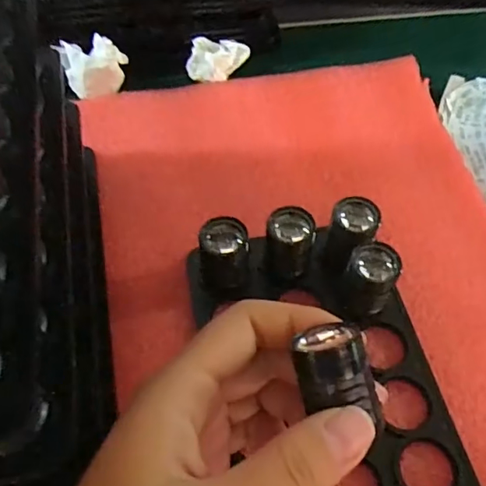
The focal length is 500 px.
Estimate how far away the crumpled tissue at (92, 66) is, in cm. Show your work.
Edge pixels: (64, 72), (128, 58)
Real size ≈ 4.2 cm
Size in the image = √((128 - 64)² + (72 - 58)²) = 66 px
Depth = focal length · real size / size in the image = 500 · 4.2 / 66 = 31.8 cm
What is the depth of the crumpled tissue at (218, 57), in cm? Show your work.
Edge pixels: (187, 59), (247, 59)
Real size ≈ 4.1 cm
Size in the image = 247 - 187 = 60 px
Depth = focal length · real size / size in the image = 500 · 4.1 / 60 = 34.2 cm
